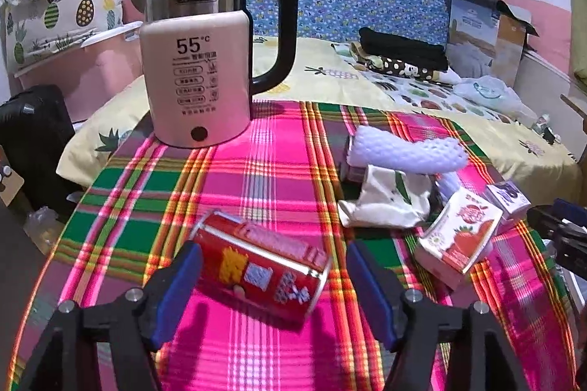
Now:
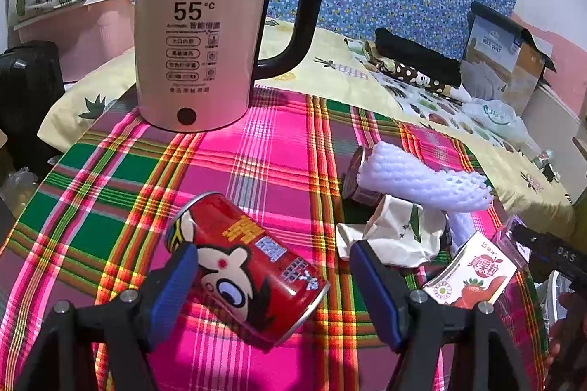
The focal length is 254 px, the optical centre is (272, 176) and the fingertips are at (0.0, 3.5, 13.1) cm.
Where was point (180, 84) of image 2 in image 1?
[190, 107]
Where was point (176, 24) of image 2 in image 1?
[180, 57]
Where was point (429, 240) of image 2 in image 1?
[418, 201]
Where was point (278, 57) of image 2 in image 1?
[269, 72]
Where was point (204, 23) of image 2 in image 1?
[203, 53]
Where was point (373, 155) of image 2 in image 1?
[356, 137]
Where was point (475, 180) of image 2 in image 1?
[449, 144]
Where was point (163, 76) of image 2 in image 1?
[175, 102]
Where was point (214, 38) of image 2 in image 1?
[213, 65]
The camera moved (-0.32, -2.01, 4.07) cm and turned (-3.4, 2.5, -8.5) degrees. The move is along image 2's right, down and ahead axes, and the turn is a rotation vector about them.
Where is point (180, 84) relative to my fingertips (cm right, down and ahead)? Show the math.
In image 1: (190, 107)
Lens distortion: too large to triangulate
Depth by eye ≈ 21.4 cm
Right of the camera ≈ -8.6 cm
Down from the camera ≈ -8.6 cm
From the fingertips = (right, down, depth) - fingertips = (-8.6, -8.6, 21.4) - (0.0, 3.5, 13.1) = (-8.6, -12.1, 8.3) cm
Between the fingers? no
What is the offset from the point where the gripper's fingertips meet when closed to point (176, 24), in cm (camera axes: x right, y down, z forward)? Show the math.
In image 1: (180, 57)
Lens distortion: too large to triangulate
Depth by eye ≈ 17.2 cm
Right of the camera ≈ -8.0 cm
Down from the camera ≈ -12.7 cm
From the fingertips = (right, down, depth) - fingertips = (-8.0, -12.7, 17.2) - (0.0, 3.5, 13.1) = (-8.0, -16.2, 4.1) cm
Between the fingers? no
